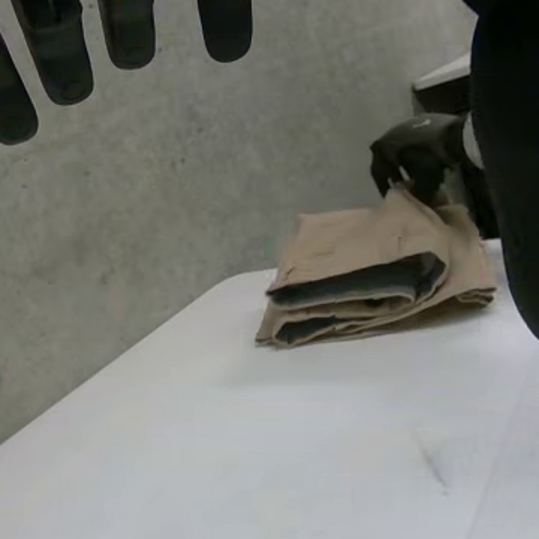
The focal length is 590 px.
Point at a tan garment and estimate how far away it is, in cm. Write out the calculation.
Pixel: (361, 271)
Edges: (269, 293), (479, 237)
Size in the image = √((479 − 269)² + (293 − 237)²) = 217 px
Real size ≈ 22.8 cm
Distance = focal length × real size / size in the image = 590 × 22.8 / 217 = 62.0 cm
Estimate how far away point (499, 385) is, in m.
0.446
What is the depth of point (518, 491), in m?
0.343
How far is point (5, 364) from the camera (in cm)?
70.0
